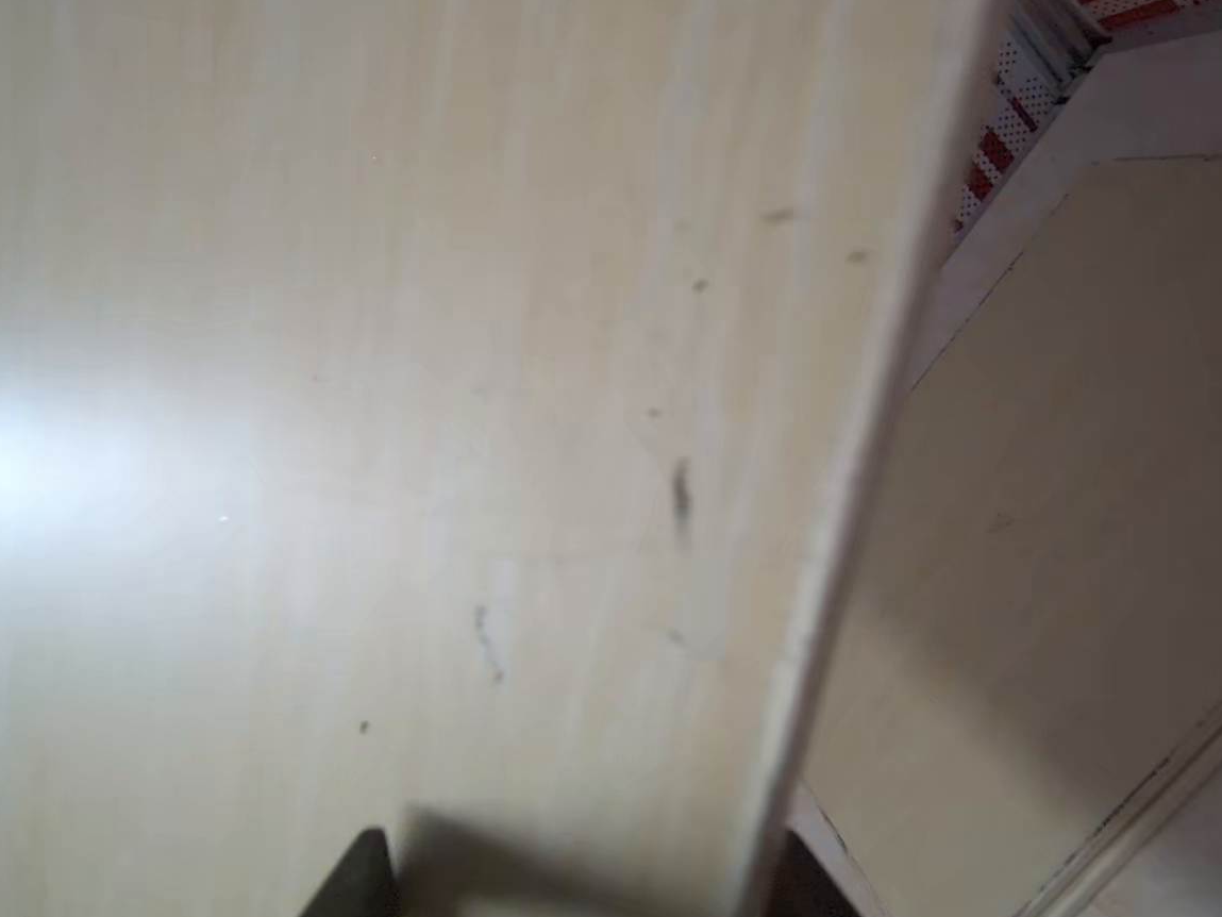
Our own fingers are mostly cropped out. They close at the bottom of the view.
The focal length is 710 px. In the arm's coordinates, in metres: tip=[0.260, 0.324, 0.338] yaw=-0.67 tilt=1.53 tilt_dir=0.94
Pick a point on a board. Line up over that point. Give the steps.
Board: at (363, 343)
Spot straight below the gripper: (566, 879)
Gap right in the image ≈ 0.028 m (measured parallel to the ground, though from here the point appears left of the landing spot)
Gap up in the image ≈ 0.031 m
Image right, in the arm's axes = (cos(yaw), sin(yaw)) = (cos(-0.67), sin(-0.67)) = (0.784, -0.621)
Image up, in the arm's axes = (-sin(yaw), cos(yaw)) = (0.621, 0.784)
Move = gap right × image right + gap up × image up = 0.028 × (0.784, -0.621) + 0.031 × (0.621, 0.784) = (0.041, 0.007) m
New position = tip + move = (0.260, 0.324) + (0.041, 0.007) = (0.301, 0.331) m
Length of the move = √(0.041² + 0.007²) = 0.042 m
Already lined up (within 0.02 m)? 0.042 ≥ 0.02, so no
